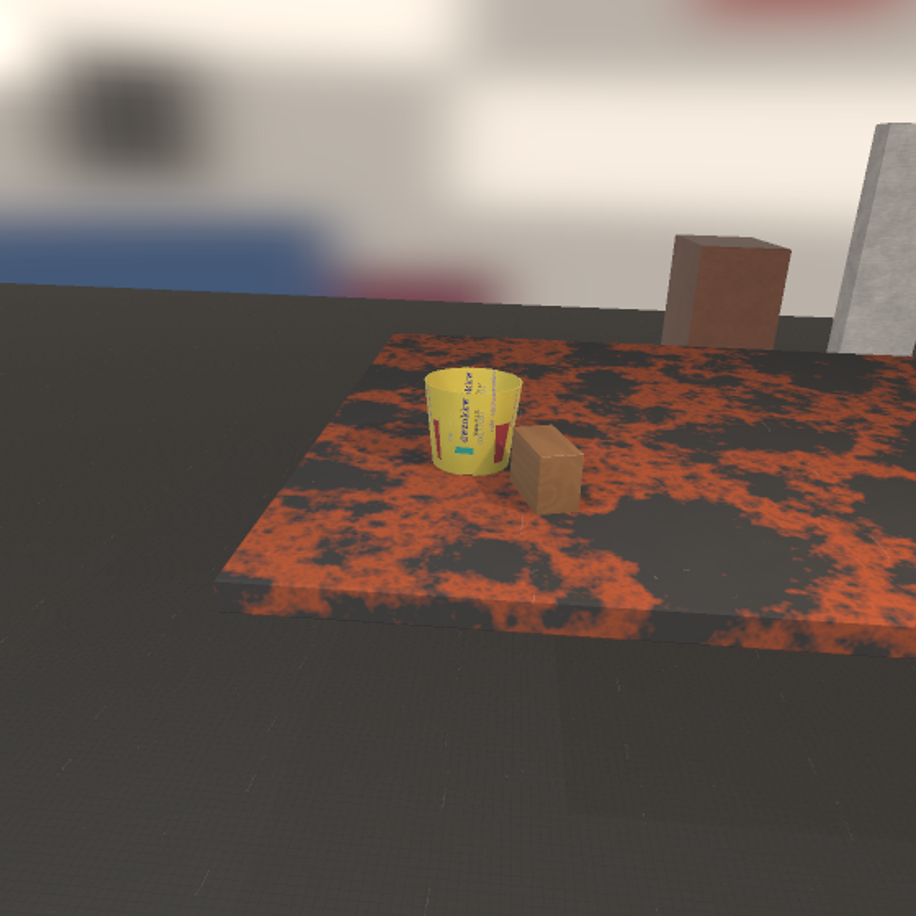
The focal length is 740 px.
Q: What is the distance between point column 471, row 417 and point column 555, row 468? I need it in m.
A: around 0.108 m
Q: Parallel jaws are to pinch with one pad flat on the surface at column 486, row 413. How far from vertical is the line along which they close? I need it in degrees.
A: around 84°
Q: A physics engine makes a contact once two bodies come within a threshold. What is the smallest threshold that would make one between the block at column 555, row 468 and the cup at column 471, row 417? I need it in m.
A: around 0.016 m
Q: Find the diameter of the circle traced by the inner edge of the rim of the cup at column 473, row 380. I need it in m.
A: around 0.096 m
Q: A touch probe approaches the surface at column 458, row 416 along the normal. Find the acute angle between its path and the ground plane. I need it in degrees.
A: around 6°
